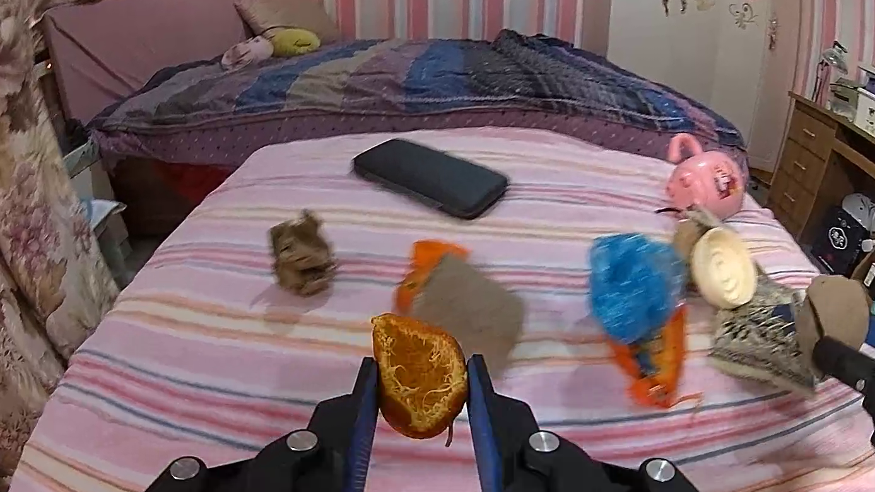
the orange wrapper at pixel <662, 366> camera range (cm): 19.0
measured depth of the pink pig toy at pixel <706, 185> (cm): 30.8
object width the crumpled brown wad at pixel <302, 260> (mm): 40
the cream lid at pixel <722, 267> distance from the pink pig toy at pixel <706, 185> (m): 0.129
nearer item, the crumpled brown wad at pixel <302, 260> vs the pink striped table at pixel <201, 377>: pink striped table
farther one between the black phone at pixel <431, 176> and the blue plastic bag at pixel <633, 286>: black phone
